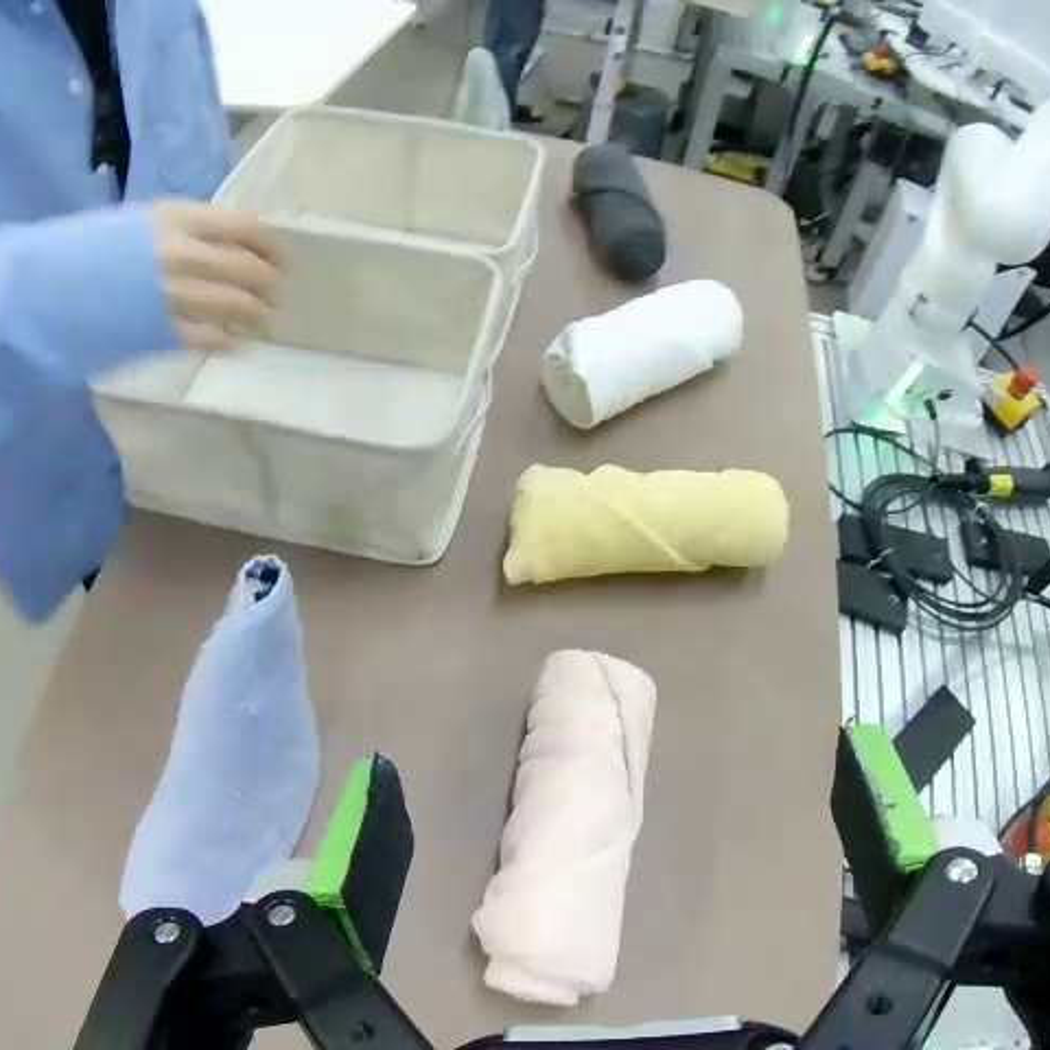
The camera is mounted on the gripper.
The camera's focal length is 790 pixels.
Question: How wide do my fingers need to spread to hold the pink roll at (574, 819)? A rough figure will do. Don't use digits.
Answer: Seventy-seven millimetres

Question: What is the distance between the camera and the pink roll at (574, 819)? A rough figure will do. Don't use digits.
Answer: Four hundred forty-four millimetres

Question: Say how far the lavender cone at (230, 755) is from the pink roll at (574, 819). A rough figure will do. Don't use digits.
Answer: One hundred ninety-nine millimetres

